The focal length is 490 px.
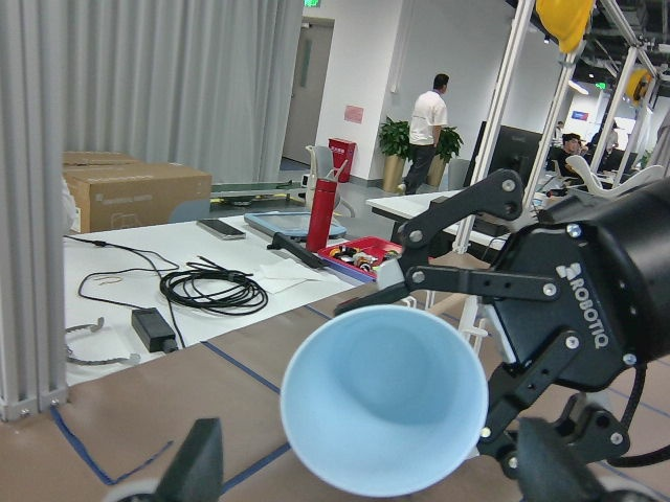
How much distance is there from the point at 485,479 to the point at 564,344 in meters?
0.435

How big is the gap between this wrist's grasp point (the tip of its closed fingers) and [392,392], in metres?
0.074

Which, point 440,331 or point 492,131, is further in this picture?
point 492,131

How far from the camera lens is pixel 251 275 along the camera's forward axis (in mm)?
1136

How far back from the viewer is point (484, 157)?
1354 mm

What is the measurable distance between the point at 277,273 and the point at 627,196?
107.9 cm

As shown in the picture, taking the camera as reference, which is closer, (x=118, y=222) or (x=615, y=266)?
(x=615, y=266)

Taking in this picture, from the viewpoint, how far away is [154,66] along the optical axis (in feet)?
12.051

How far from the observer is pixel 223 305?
3.349 feet

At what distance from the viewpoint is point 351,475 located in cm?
19.7

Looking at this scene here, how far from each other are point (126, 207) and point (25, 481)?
267.5 centimetres

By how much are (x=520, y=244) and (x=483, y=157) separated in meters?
1.202

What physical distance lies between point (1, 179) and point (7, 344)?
17.0 centimetres

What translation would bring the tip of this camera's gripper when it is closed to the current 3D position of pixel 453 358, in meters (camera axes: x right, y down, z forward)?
(0.037, -0.013, 0.045)

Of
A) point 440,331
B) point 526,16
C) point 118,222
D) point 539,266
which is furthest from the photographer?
point 118,222

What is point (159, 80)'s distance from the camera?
3740 mm

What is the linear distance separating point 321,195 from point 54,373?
962 millimetres

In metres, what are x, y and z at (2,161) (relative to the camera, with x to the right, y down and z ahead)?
(-0.296, -0.081, 0.428)

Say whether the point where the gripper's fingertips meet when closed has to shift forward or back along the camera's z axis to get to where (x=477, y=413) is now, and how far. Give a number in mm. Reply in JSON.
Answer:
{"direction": "forward", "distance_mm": 27}

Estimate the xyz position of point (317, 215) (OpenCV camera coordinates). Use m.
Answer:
(-0.059, -0.110, 1.437)

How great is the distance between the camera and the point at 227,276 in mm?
1151

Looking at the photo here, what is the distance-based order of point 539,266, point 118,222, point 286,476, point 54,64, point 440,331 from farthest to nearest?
point 118,222 → point 286,476 → point 54,64 → point 539,266 → point 440,331

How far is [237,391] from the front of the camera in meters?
0.650

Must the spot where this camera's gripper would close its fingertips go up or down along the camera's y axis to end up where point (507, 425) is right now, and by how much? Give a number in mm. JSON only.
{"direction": "down", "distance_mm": 24}

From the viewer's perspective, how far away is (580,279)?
223mm

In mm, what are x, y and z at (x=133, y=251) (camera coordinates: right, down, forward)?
(-513, -4, 1220)

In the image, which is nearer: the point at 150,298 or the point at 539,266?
the point at 539,266
